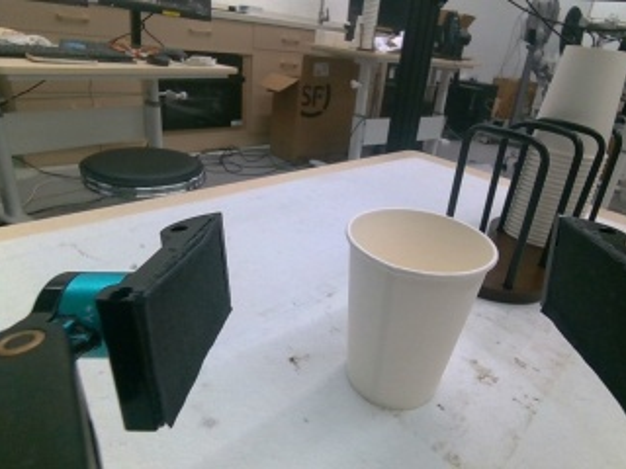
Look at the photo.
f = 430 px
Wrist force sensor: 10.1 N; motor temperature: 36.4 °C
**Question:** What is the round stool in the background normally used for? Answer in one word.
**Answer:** Sitting

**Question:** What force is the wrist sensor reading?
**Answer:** The wrist force sensor reads 10.1 N.

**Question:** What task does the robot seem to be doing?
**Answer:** Picking up a paper cup

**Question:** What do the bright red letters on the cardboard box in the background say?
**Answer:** The letters on the box are black, not red, and they read "SF".

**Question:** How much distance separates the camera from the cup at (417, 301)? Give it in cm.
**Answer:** Roughly 18.6 cm.

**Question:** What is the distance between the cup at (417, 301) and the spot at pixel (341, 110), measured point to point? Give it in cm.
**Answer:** Roughly 275.5 cm.

